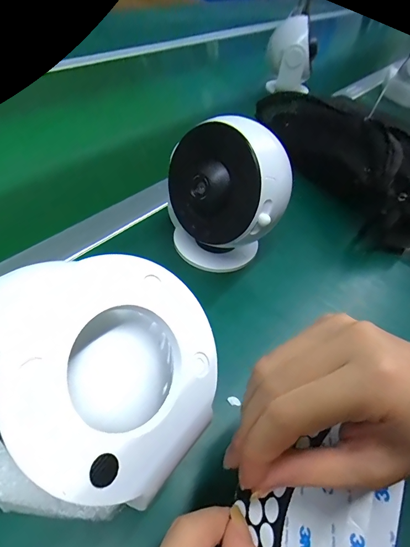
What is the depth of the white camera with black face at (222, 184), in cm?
30.0
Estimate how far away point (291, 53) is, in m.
0.593
